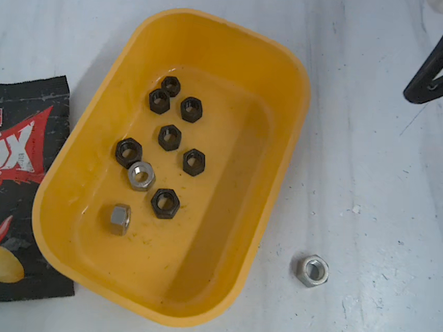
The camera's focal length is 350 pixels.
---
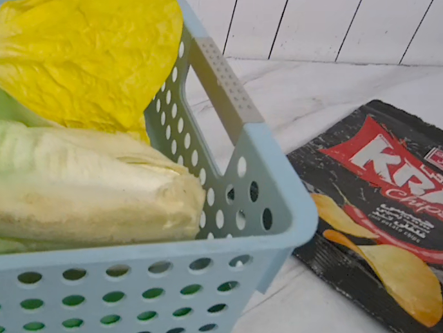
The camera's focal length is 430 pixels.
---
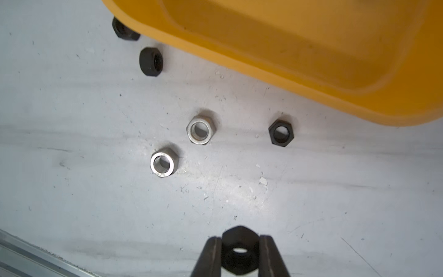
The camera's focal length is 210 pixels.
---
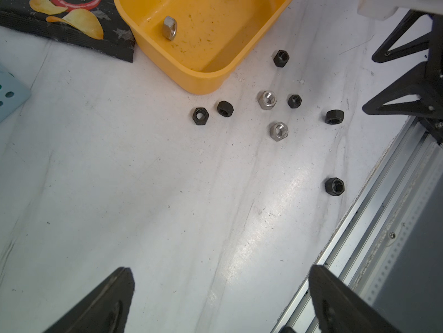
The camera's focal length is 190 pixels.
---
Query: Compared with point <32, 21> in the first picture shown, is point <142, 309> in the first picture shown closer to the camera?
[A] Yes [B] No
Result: A
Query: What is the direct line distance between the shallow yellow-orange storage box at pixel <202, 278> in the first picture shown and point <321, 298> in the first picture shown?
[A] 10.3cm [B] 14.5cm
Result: A
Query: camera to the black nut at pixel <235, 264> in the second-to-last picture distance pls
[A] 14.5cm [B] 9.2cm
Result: B
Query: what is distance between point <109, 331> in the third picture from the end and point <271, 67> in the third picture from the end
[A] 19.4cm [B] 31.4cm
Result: B
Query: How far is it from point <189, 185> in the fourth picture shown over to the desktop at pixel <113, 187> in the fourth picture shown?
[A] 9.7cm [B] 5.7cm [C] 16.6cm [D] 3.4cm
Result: A
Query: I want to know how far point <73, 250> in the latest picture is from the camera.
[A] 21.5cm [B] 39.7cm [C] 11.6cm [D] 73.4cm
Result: A
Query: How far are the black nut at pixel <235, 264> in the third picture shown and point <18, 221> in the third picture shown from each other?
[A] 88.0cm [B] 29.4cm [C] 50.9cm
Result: B
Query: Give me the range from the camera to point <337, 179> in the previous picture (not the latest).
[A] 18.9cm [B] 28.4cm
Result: A
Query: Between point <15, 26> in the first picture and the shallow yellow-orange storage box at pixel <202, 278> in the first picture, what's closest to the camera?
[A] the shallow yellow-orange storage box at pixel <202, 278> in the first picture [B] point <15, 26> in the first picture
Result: A
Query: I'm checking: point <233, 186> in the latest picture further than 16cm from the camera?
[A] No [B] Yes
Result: B
